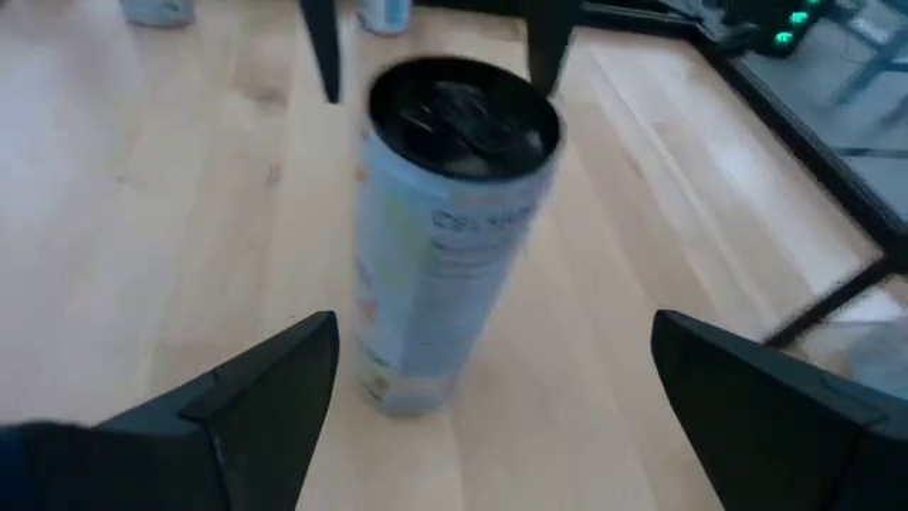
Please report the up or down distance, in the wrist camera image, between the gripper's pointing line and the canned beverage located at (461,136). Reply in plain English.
In the end effector frame, the vertical misalignment between the approach axis and the canned beverage located at (461,136) is 0.041 m up.
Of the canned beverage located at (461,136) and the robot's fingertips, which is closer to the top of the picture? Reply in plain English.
The canned beverage located at (461,136) is nearer the top of the picture than the robot's fingertips.
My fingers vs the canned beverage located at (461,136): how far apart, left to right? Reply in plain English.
To be in line with the canned beverage located at (461,136), the fingertips should slide 0.008 m to the left.
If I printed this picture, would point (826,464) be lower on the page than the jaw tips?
Yes.
